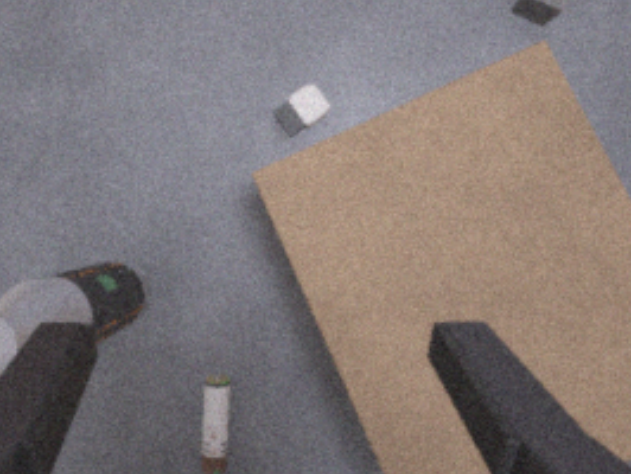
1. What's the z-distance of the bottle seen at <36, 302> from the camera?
I'd say 20.6 cm.
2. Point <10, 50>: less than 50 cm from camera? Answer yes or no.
Yes
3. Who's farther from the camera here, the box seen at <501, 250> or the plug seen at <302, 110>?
The plug is farther.
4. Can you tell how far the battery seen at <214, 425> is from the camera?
Somewhere near 31.9 cm.
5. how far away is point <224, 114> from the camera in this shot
It's roughly 32.4 cm from the lens.
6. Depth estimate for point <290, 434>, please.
It's about 33.9 cm away.
